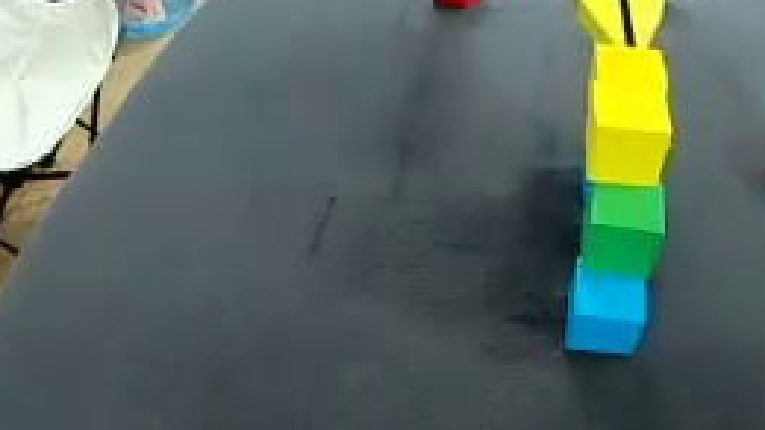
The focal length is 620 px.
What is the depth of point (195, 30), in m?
0.452
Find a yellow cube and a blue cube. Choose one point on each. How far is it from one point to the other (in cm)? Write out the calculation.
Yellow cube: pixel (631, 131), depth ≈ 23.1 cm
Blue cube: pixel (604, 301), depth ≈ 24.8 cm
Difference in the image plane ≈ 6.8 cm
Depth difference = 24.8 - 23.1 = 1.7 cm
Straight-line distance = √(difference in the image plane² + depth difference²) = √(6.8² + 1.7²) = 7.0 cm
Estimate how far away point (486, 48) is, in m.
0.420
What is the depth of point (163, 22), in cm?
182.8
